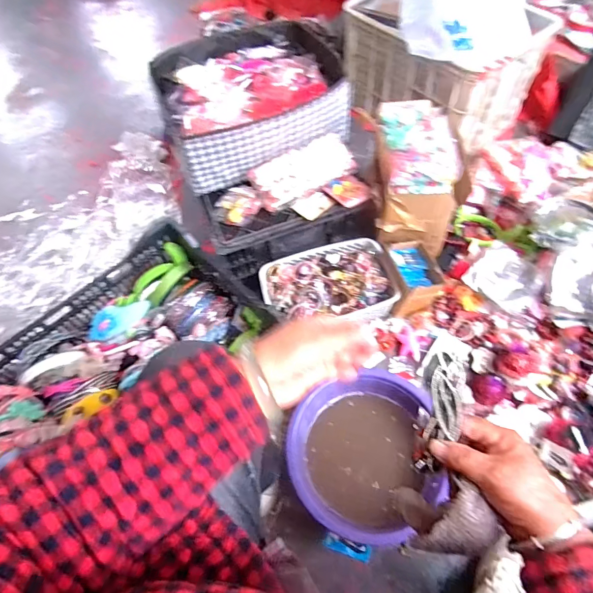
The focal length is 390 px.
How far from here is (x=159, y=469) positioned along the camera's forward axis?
11.11 inches

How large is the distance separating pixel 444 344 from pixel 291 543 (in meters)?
0.528

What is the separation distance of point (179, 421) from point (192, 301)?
0.570 metres

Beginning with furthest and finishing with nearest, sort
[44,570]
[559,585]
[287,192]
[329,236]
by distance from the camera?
1. [329,236]
2. [287,192]
3. [559,585]
4. [44,570]

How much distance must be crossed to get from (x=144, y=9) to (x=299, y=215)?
6.013 feet

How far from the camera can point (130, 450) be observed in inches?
11.05

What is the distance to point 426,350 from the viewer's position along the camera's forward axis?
0.916 m

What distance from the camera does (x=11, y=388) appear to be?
76.2cm

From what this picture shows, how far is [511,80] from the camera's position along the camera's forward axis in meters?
1.090

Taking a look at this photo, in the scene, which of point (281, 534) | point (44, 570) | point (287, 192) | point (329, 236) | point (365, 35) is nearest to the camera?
point (44, 570)

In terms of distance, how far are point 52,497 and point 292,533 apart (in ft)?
1.997

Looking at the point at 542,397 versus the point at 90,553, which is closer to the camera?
the point at 90,553

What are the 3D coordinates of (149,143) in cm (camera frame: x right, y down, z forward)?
(-49.7, -51.7, 132.8)

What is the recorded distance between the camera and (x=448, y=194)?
33.20 inches

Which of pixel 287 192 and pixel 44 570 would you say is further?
pixel 287 192

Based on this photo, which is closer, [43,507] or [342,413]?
[43,507]

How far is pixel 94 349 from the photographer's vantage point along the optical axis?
816 mm

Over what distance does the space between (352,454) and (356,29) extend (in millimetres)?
1174

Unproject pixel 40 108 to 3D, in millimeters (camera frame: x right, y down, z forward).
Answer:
(-1063, -779, 1630)

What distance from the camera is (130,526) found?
28.0 cm

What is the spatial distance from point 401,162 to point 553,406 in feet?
1.951

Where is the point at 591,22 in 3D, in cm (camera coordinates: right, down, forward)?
(93.7, -87.0, 124.6)

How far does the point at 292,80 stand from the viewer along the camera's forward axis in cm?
88.2
